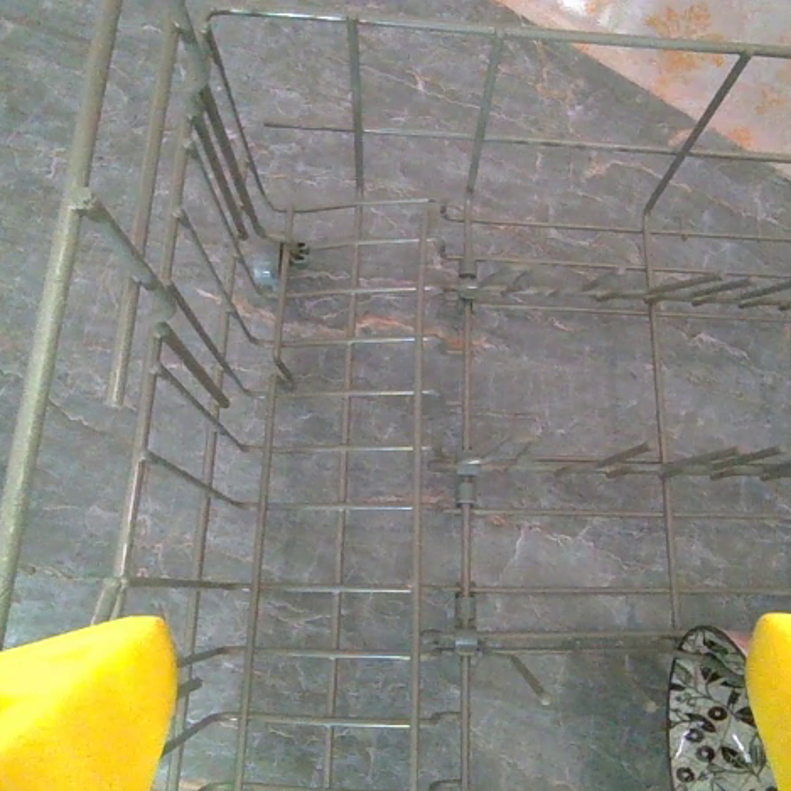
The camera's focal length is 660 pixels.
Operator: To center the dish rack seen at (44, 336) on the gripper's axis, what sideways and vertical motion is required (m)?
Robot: Left by 0.088 metres, then up by 0.024 metres.
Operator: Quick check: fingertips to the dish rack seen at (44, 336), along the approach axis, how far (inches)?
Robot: ~2.4 inches.
